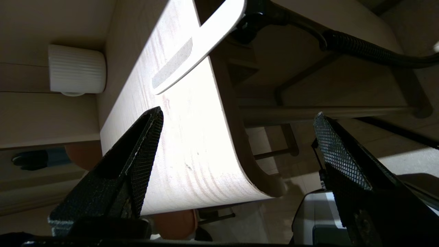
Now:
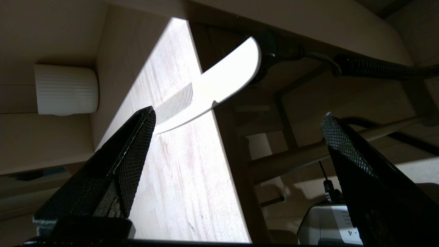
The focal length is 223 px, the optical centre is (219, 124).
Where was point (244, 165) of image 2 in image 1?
[234, 102]
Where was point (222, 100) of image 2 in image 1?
[215, 43]
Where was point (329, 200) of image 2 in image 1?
[324, 188]
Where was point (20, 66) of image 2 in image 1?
[35, 45]
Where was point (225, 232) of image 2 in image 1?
[217, 159]
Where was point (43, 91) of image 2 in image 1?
[56, 68]
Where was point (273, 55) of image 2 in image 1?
[261, 13]
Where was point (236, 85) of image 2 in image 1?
[227, 27]
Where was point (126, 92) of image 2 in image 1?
[133, 64]
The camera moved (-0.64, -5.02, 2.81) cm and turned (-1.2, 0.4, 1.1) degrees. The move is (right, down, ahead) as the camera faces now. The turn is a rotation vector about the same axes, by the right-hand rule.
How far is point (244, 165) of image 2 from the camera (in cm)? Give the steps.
In image 1: (234, 102)
Lens distortion: small
Corrected for the turn = (234, 102) rotated by (1.2, -0.4, -1.1) degrees = (232, 97)
Parallax in y = 97 - 165 = -68 px
Pixels from centre = 97 - 124 = -27 px
Depth = (focal length · move down - pixels from centre · move ahead) / parallax = (223 · (-5.02) - (-27) · 2.81) / (-68) = (-1119.46 - (-75.87)) / (-68) = -1043.59 / (-68) = 15.3 cm
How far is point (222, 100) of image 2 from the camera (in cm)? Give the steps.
In image 1: (215, 43)
Lens distortion: small
Corrected for the turn = (215, 43) rotated by (1.2, -0.4, -1.1) degrees = (212, 38)
Parallax in y = 38 - 100 = -62 px
Pixels from centre = 38 - 124 = -86 px
Depth = (focal length · move down - pixels from centre · move ahead) / parallax = (223 · (-5.02) - (-86) · 2.81) / (-62) = (-1119.46 - (-241.66)) / (-62) = -877.8 / (-62) = 14.2 cm
